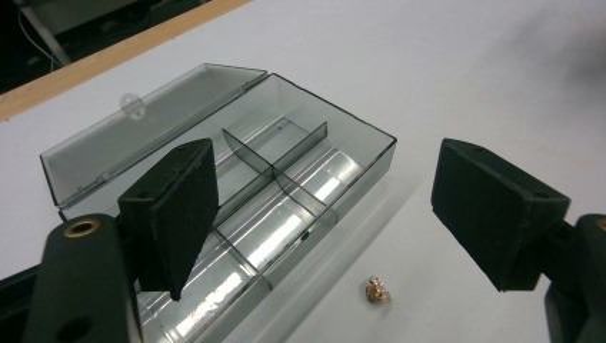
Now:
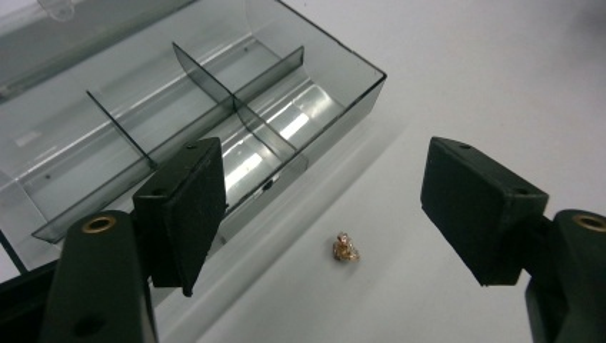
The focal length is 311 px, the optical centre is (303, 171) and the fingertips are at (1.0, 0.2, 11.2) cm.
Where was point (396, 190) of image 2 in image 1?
[419, 236]
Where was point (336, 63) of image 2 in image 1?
[354, 133]
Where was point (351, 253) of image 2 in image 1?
[383, 295]
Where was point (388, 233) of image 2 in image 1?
[415, 275]
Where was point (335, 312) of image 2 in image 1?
out of view
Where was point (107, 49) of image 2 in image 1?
[176, 139]
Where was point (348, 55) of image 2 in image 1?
[363, 125]
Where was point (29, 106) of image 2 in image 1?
[119, 187]
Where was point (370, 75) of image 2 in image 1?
[383, 139]
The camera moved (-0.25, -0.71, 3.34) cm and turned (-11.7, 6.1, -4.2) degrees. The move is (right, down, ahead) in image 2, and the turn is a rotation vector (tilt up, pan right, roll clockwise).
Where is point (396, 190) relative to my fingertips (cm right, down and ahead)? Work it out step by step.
Match in image 1: (419, 236)
Lens distortion: small
With the camera's turn undone = (419, 236) rotated by (11.7, -6.1, 4.2) degrees = (378, 177)
Shift in x = 378 - 396 = -18 px
Pixels from centre = 378 - 303 = 75 px
Depth = (focal length * move right - pixels from centre * move ahead) / shift = (311 * (-0.25) - 75 * 3.34) / (-18) = (-77.75 - 250.5) / (-18) = -328.25 / (-18) = 18.2 cm
Right of the camera = (x - centre x) * depth / focal length = (396 - 303) * 18.2 / 311 = 5.4 cm
Down from the camera = (y - centre y) * depth / focal length = (190 - 171) * 18.2 / 311 = 1.1 cm
Offset = (right, down, depth) - fingertips = (5.4, 1.1, 18.2) - (1.0, 0.2, 11.2) = (4.4, 0.9, 7.0) cm
Is that point where the fingertips would close? no
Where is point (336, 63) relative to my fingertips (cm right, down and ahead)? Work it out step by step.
Match in image 1: (354, 133)
Lens distortion: small
With the camera's turn undone = (354, 133) rotated by (11.7, -6.1, 4.2) degrees = (327, 70)
Shift in x = 327 - 336 = -9 px, too small to triangulate
Estimated depth ~ 19.2 cm
Right of the camera = (x - centre x) * depth / focal length = (336 - 303) * 19.2 / 311 = 2.0 cm
Down from the camera = (y - centre y) * depth / focal length = (63 - 171) * 19.2 / 311 = -6.7 cm
Offset = (right, down, depth) - fingertips = (2.0, -6.7, 19.2) - (1.0, 0.2, 11.2) = (1.0, -6.9, 8.0) cm
Is that point where the fingertips would close? no
